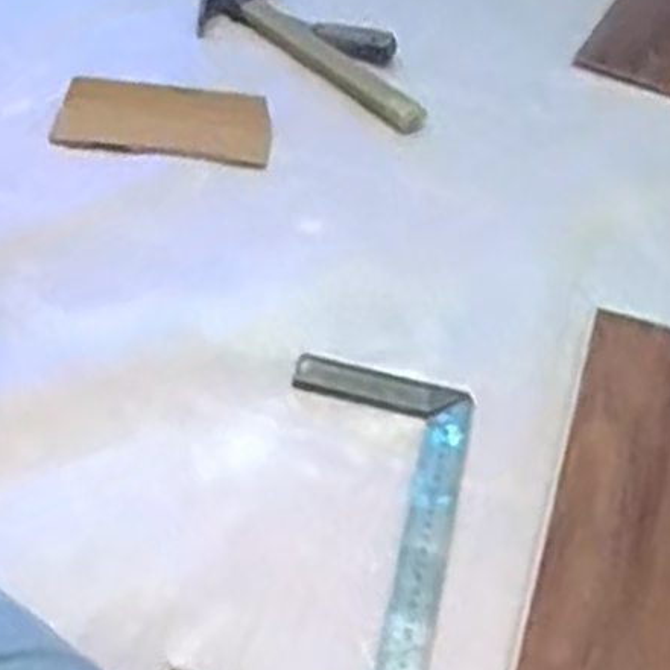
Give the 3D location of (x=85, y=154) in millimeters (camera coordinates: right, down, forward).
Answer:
(-214, -155, 1013)

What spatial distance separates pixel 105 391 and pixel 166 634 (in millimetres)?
190

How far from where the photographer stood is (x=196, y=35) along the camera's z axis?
1135 millimetres

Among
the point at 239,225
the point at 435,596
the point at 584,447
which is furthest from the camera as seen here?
the point at 239,225

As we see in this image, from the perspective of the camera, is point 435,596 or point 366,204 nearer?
point 435,596

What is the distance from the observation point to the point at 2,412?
80.4cm

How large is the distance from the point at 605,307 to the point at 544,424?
13.2cm

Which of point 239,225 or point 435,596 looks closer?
point 435,596

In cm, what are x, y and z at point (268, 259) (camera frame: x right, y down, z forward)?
(-5.3, -5.9, 93.5)

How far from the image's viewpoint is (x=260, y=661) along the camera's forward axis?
2.308ft

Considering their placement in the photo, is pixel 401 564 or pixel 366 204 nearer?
pixel 401 564

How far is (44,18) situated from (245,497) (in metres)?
0.570

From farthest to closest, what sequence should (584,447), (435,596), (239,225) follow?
(239,225) > (584,447) > (435,596)

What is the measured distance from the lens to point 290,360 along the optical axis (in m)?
0.859

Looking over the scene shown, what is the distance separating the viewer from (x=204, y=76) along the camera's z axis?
1.079 m

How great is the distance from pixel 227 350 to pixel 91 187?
0.745 ft

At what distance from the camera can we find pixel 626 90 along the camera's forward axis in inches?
43.94

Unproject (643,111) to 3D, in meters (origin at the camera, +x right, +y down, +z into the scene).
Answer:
(0.271, -0.199, 1.096)

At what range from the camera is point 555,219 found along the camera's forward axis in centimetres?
98.1

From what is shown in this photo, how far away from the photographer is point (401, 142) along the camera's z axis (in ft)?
3.423

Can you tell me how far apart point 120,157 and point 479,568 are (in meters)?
0.477

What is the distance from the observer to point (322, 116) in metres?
1.053

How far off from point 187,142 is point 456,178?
230 mm
